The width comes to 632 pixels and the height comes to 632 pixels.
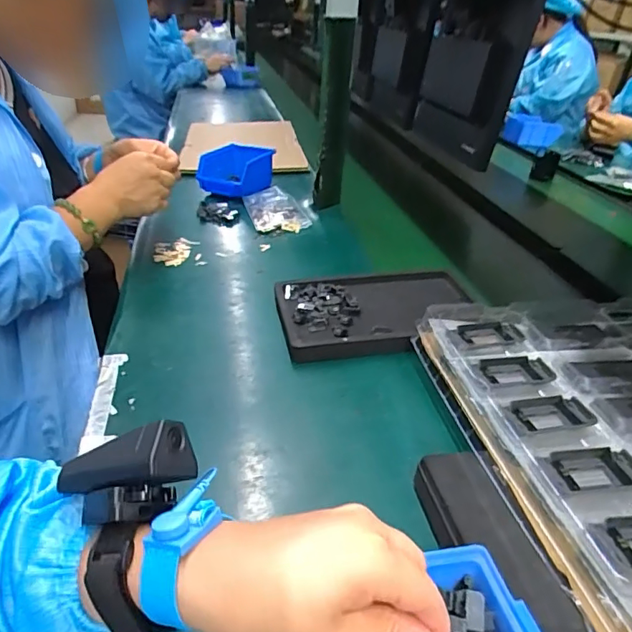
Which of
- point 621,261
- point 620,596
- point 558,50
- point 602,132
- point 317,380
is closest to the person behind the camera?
point 620,596

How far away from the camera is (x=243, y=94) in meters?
1.98

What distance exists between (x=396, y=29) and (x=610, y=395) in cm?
134.5

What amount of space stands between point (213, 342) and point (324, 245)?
12.34 inches

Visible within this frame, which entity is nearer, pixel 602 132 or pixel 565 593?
pixel 565 593

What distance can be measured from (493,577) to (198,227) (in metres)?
0.73

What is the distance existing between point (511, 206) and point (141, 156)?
1.01m

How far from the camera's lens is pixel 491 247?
110.3 centimetres

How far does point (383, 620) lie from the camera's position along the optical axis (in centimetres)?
22.1

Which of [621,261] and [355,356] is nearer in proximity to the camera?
[355,356]

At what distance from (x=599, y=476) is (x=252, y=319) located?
1.321 ft

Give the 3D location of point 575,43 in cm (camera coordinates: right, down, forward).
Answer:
(104.6, -109.4, 214.3)

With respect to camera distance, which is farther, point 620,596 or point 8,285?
point 8,285

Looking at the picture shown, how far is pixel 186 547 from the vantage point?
213 mm

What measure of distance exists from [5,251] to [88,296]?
0.17m

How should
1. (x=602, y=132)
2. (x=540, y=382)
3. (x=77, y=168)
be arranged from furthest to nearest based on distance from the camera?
(x=602, y=132), (x=77, y=168), (x=540, y=382)

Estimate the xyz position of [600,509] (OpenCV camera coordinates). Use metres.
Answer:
(0.189, 0.130, 0.334)

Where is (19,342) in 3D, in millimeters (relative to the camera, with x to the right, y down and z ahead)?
(-396, 37, 657)

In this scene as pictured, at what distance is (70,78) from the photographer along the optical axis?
0.84 meters

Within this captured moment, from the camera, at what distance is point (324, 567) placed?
203 mm

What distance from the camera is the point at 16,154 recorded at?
616 mm

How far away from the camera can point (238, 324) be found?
0.62 metres

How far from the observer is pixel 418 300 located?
26.55 inches
